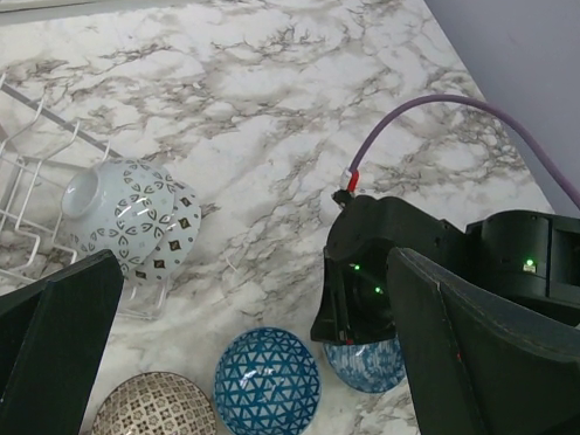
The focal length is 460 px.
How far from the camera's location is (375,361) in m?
0.523

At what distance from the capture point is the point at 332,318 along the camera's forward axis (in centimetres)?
46.5

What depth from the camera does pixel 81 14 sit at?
0.612 meters

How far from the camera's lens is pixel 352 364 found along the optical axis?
0.517 metres

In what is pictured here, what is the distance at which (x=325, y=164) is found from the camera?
66.8 centimetres

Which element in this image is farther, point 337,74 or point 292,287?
point 337,74

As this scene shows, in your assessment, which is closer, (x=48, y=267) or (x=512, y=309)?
(x=512, y=309)

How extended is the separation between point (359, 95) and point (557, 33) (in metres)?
0.339

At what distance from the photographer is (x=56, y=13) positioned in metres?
0.600

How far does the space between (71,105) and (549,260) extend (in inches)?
21.38

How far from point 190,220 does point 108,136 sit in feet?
0.706

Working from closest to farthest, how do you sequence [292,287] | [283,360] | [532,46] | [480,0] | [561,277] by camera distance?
[561,277], [283,360], [292,287], [532,46], [480,0]

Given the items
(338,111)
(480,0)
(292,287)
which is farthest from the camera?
(480,0)

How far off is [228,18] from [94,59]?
0.219 metres

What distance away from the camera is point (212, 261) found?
560 mm

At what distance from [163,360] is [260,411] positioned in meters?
0.127

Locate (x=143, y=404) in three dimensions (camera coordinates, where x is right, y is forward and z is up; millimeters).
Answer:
(-132, 411, -167)

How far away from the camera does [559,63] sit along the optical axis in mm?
754

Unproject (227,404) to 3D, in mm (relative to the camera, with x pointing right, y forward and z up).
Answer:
(-61, 449, -181)

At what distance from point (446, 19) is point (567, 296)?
0.776m

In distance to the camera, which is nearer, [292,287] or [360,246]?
[360,246]

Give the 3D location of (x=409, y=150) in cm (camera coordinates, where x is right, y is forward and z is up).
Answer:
(19.1, 73.4, 10.8)

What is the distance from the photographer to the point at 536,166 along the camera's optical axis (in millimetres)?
827
